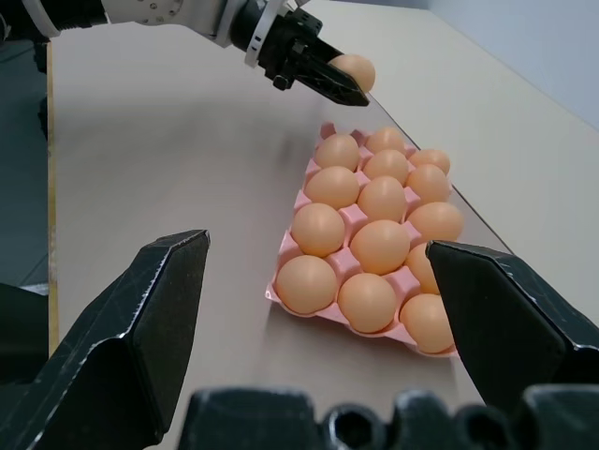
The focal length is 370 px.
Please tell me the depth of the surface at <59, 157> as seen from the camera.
0.324 meters
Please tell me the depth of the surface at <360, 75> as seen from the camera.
0.337 meters
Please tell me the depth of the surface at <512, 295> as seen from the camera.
0.068 meters
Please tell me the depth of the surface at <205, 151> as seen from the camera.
0.363 meters
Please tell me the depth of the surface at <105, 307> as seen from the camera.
0.063 meters
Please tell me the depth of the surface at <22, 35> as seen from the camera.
0.280 meters
